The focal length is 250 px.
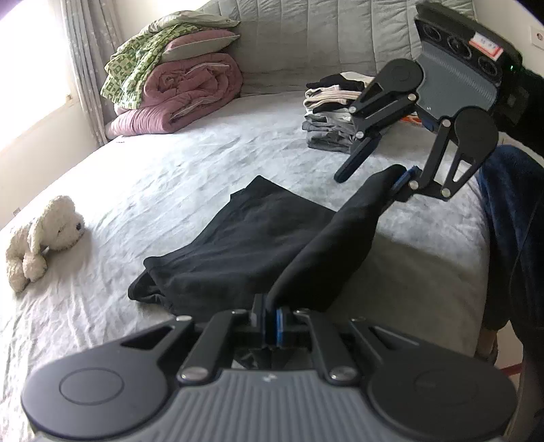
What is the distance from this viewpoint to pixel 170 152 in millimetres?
721

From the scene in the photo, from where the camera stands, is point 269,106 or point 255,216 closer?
point 255,216

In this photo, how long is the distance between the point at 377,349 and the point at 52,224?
612 mm

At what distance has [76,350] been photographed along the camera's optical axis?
0.243 m

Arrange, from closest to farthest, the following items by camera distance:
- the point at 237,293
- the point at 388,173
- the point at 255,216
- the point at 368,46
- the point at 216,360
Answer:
the point at 216,360 → the point at 388,173 → the point at 237,293 → the point at 255,216 → the point at 368,46

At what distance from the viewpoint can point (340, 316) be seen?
232 millimetres

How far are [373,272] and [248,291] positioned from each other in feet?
0.447

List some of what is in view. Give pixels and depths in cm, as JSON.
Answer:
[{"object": "black garment", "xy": [245, 245], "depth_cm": 31.4}, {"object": "bed", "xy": [170, 163], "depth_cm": 64.8}]

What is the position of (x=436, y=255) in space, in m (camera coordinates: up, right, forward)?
(-0.020, 0.200, 0.256)

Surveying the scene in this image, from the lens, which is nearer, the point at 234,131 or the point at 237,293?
the point at 237,293

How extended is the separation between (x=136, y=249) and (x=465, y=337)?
0.469m

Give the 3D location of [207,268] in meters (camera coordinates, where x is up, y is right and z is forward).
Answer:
(-0.034, -0.074, 0.296)

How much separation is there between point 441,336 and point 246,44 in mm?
1351

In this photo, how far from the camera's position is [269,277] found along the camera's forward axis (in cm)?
26.5

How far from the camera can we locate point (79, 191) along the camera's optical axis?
0.725 meters

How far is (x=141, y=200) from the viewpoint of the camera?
0.520 m

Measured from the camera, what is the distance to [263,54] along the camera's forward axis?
965 mm

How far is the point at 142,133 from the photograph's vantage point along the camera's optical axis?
1070 mm
